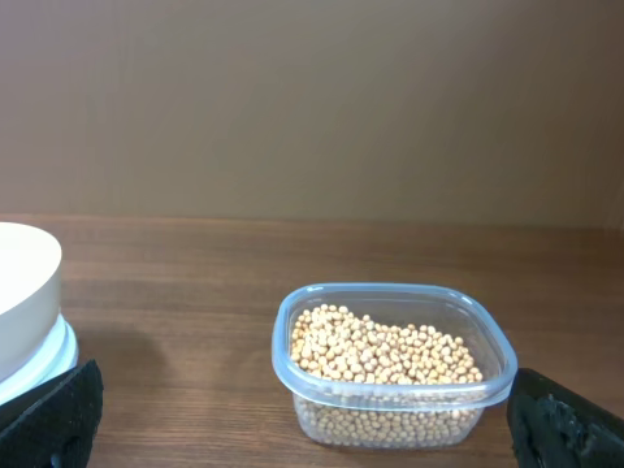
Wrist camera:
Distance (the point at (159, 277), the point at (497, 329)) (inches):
14
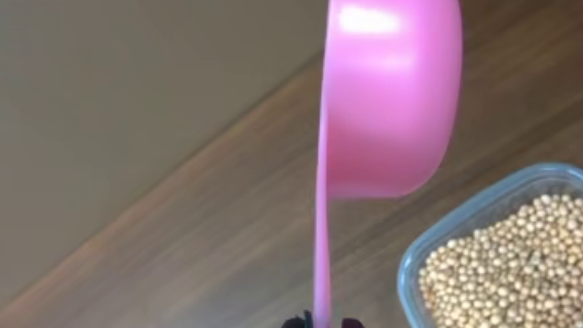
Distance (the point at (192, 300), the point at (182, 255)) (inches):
2
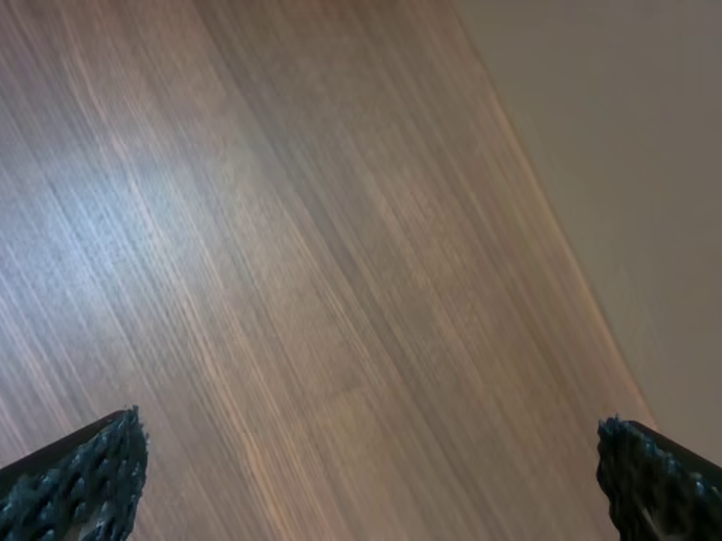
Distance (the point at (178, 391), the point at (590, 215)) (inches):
16
